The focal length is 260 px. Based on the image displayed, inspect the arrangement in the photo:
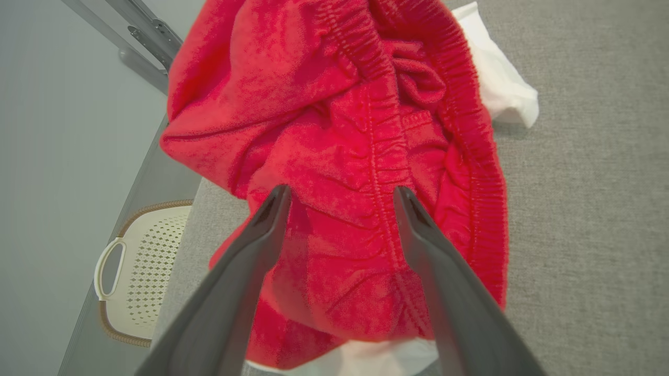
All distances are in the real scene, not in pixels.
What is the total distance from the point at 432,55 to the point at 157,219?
1.946ft

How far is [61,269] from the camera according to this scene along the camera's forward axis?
50.4 cm

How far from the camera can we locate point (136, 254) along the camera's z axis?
0.511m

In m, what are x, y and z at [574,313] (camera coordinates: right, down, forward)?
(0.115, 0.064, 0.117)

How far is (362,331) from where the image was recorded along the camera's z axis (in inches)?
4.01

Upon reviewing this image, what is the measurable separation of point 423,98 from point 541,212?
0.300 ft

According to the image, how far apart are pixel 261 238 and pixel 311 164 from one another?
0.150ft

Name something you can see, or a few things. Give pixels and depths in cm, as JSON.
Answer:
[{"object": "cream basket", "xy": [151, 261], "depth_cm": 52.7}]

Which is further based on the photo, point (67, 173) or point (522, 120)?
point (67, 173)

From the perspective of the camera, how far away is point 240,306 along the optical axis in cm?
6.3

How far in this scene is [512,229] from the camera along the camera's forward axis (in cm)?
13.6

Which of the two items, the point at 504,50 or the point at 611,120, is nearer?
the point at 611,120

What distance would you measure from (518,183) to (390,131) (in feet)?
0.300

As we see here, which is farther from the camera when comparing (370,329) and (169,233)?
(169,233)

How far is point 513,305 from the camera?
4.92 inches

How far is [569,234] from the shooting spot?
12.9 cm

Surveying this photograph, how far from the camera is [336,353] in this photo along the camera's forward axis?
10.6 cm

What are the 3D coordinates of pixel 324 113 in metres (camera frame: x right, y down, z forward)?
(-0.005, -0.032, 0.122)
